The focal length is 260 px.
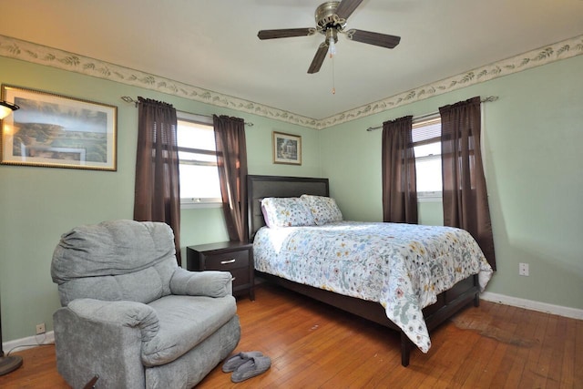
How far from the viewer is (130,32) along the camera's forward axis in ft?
6.84

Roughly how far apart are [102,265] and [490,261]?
343 cm

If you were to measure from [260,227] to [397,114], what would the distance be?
236 cm

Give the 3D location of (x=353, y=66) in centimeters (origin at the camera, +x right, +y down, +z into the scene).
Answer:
(65, -132, 271)

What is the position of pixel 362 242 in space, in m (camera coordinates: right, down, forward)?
(0.57, 0.39, 2.11)

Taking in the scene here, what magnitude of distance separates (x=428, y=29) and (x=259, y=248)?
2681 mm

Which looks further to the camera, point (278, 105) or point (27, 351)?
point (278, 105)

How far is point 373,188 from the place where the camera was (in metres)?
3.76

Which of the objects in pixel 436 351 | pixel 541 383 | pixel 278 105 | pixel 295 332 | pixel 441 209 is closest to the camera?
pixel 541 383

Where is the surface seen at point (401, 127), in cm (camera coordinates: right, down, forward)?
(142, -87, 338)

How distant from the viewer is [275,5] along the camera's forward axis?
6.04 ft

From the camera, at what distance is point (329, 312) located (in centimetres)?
263

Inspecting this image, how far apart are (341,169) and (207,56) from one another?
2.52 meters

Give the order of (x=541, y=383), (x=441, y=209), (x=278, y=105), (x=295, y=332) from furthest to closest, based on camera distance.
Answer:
(x=278, y=105) > (x=441, y=209) > (x=295, y=332) > (x=541, y=383)

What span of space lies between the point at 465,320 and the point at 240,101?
3477mm

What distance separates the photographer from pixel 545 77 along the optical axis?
8.08 ft

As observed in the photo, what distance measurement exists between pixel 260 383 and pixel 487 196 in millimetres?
2764

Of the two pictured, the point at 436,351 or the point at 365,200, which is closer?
the point at 436,351

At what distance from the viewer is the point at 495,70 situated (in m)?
2.72

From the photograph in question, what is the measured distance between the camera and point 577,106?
2.32m

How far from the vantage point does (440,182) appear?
10.2 ft

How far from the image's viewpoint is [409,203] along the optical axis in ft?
10.7

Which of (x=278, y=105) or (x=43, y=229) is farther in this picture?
(x=278, y=105)
